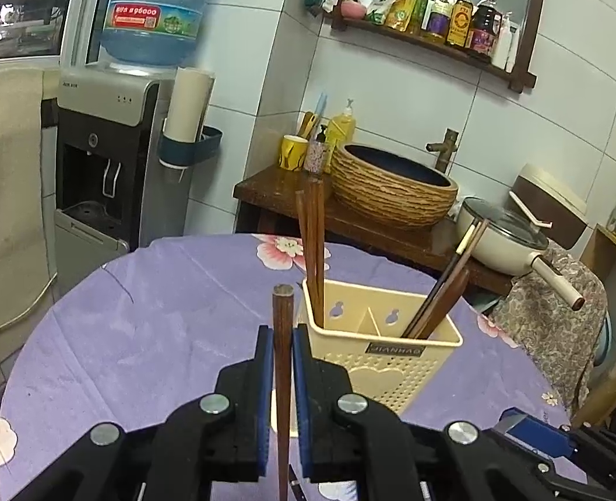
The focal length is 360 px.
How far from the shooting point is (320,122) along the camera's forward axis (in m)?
1.265

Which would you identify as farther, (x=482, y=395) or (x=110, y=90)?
(x=110, y=90)

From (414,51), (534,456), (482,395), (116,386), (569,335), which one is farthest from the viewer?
(414,51)

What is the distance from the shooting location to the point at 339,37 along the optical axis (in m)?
1.129

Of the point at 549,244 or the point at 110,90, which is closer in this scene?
the point at 110,90

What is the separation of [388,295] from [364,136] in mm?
1032

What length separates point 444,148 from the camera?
3.626 feet

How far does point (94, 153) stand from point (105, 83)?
0.608 feet

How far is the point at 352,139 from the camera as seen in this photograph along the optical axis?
1.266 meters

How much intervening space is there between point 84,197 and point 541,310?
52.32 inches

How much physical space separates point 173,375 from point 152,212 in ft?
2.119

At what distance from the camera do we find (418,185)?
86.2 centimetres

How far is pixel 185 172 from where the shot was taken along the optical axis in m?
0.977

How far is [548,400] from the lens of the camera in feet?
1.533

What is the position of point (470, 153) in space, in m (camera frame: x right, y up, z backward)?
(0.595, 0.349, -1.175)

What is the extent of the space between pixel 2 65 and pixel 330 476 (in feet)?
3.310

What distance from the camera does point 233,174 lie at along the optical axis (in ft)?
3.295

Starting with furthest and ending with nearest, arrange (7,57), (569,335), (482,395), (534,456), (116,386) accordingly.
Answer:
(569,335) > (7,57) > (482,395) > (116,386) > (534,456)

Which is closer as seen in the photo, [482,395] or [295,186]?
[482,395]

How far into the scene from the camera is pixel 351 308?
339 mm

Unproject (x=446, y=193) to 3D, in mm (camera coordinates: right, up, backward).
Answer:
(374, 149, -902)

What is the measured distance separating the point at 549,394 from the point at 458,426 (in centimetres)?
60.9

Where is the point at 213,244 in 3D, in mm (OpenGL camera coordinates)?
(-164, 10, -607)
